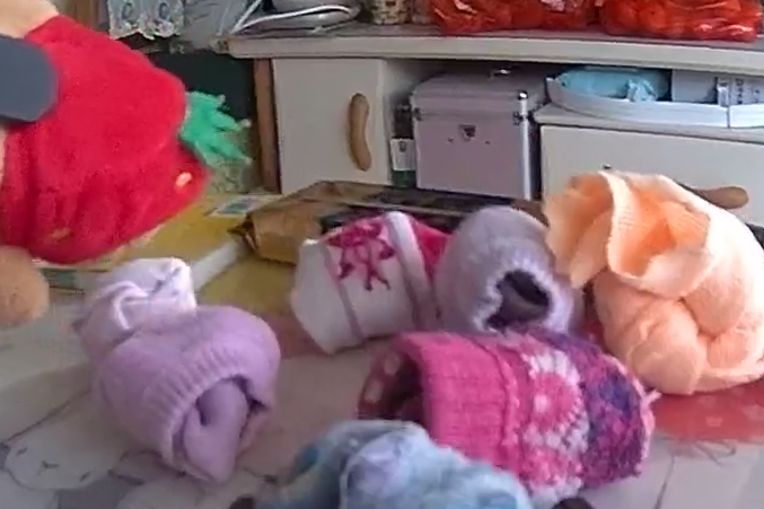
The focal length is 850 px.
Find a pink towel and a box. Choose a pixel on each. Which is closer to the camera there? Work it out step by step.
Pink towel: at (679, 277), depth: about 30.5 cm
Box: at (473, 124), depth: about 140.3 cm
Compare the depths: 30.5 < 140.3
Answer: pink towel
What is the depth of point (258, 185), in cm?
177.0
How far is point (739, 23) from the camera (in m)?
1.21
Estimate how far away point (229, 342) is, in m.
0.33
